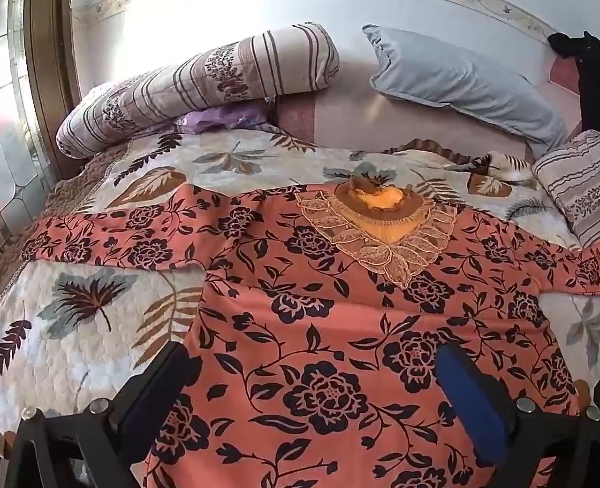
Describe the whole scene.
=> A long-sleeved garment with a dark floral print on a coral background is spread out flat on a bed, its sleeves stretched to either side. The bed has a pale leaf-patterned cover, with a striped bolster and other pillows along the far side. Two dark gripper fingers reach in from the bottom corners of the view.
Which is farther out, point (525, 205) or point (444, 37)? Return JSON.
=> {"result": "point (444, 37)"}
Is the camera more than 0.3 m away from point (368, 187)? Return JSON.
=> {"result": true}
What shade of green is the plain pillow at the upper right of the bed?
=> It isn't green; it's light grey-blue.
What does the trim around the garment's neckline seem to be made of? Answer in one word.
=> Lace
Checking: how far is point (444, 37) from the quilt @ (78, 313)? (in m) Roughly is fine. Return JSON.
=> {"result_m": 1.15}
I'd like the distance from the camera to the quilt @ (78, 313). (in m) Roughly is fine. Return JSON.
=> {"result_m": 0.28}
